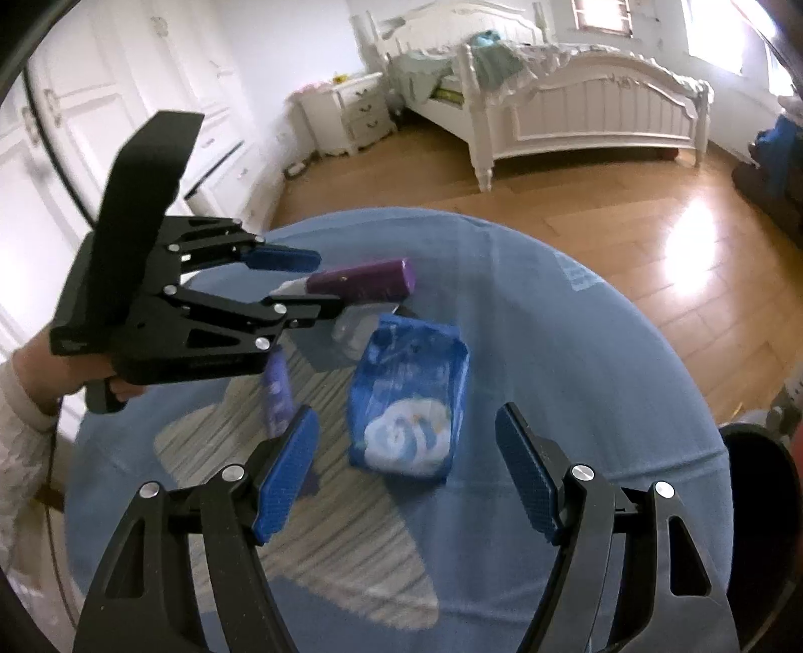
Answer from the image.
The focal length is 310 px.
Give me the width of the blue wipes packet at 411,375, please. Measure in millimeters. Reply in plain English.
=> The breadth of the blue wipes packet at 411,375 is about 50 mm.
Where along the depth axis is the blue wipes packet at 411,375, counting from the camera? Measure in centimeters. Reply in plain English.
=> The blue wipes packet at 411,375 has a depth from the camera of 13.7 cm.
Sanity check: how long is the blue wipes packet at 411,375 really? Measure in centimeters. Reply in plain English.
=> The estimated length of the blue wipes packet at 411,375 is 7.2 cm.
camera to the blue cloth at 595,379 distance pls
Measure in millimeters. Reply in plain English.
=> Along the camera's viewing axis, the blue cloth at 595,379 is 127 mm out.
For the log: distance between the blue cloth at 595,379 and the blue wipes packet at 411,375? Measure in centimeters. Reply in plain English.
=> The distance from the blue cloth at 595,379 to the blue wipes packet at 411,375 is 8.9 cm.
